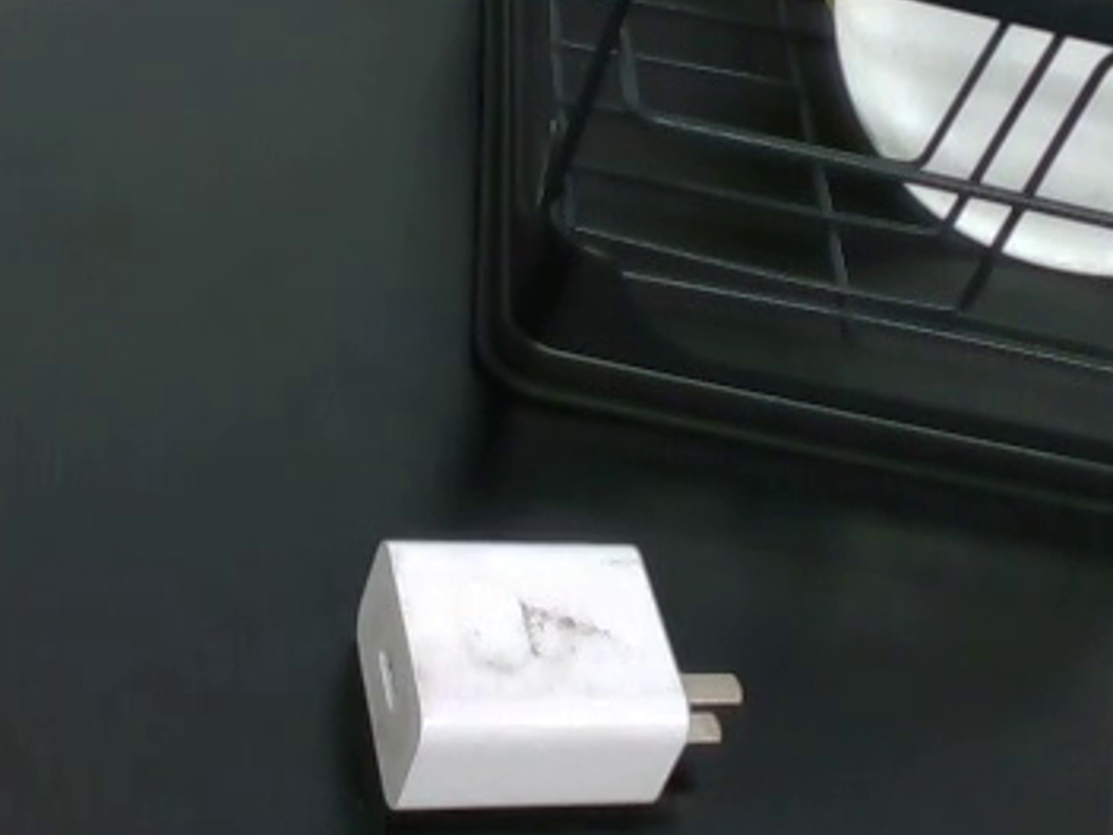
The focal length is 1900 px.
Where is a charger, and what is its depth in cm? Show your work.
Pixel: (526, 684)
Opposite edges: (550, 545), (550, 804)
Size in the image = 804 - 545 = 259 px
Actual size: about 5.0 cm
Depth = focal length * actual size / size in the image = 1900 * 5.0 / 259 = 36.7 cm
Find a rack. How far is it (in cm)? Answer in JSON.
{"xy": [703, 257], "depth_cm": 46.5}
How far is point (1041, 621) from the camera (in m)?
0.442
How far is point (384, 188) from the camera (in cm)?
51.2
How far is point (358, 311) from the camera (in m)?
0.470
